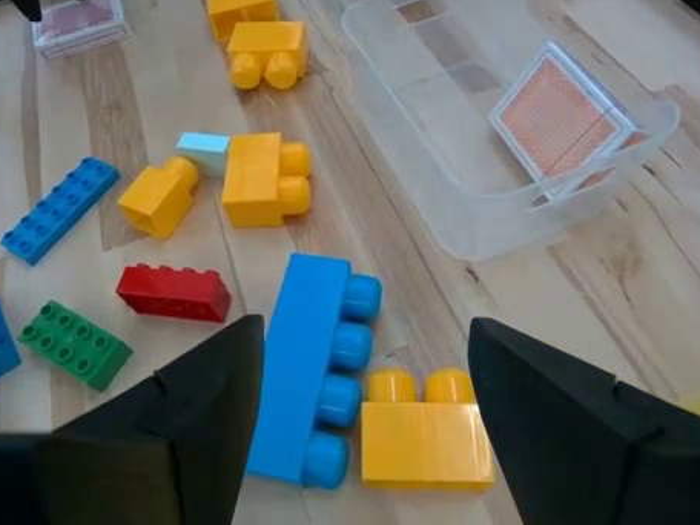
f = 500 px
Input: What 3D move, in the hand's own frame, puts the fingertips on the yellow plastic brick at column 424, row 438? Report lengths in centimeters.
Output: The fingertips need to go 4.1 centimetres right, 11.9 centimetres down and 10.4 centimetres forward.
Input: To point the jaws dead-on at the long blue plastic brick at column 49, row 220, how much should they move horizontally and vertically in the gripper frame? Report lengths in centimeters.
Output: To center the long blue plastic brick at column 49, row 220 on the tool axis, the gripper moves 21.4 centimetres left and 5.4 centimetres down.
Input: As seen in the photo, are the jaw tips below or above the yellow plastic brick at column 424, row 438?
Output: In the photo, the jaw tips are above the yellow plastic brick at column 424, row 438.
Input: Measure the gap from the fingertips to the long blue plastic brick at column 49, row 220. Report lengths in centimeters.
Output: approx 34.2 centimetres
